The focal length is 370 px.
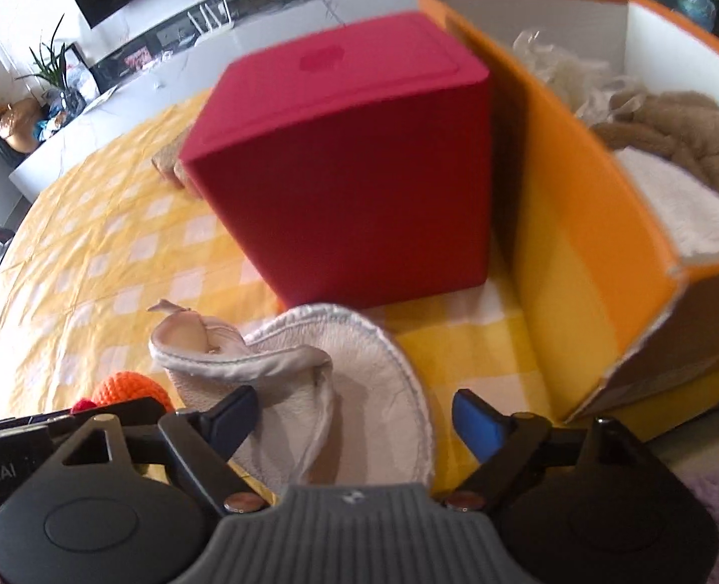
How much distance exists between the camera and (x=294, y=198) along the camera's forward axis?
13.9 cm

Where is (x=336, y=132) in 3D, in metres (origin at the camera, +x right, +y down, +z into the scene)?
(-0.008, -0.053, 0.117)

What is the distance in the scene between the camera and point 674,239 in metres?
0.109

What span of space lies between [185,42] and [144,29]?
29.0 centimetres

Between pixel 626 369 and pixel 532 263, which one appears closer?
pixel 626 369

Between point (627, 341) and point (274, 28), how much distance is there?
5.553 ft

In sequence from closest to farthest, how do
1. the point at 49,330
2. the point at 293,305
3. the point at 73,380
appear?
the point at 293,305
the point at 73,380
the point at 49,330

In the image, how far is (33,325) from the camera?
0.938 feet

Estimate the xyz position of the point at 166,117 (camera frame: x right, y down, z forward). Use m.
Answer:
(-0.291, -0.268, 0.473)

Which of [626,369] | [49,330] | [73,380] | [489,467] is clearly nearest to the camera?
[489,467]

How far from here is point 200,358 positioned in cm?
12.7

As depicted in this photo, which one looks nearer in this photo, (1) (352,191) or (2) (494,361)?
(1) (352,191)

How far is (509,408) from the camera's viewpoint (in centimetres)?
15.5

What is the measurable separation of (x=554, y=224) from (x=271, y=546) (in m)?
0.123

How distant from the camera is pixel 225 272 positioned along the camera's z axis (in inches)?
9.56

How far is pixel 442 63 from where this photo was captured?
114mm

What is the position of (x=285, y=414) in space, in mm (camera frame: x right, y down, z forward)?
(-26, 44, 128)

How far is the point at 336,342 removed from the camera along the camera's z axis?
0.163m

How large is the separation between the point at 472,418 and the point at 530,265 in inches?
3.14

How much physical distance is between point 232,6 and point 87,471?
1.938 metres

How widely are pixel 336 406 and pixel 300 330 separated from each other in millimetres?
47

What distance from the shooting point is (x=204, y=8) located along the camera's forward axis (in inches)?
50.55

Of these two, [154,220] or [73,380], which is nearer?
[73,380]
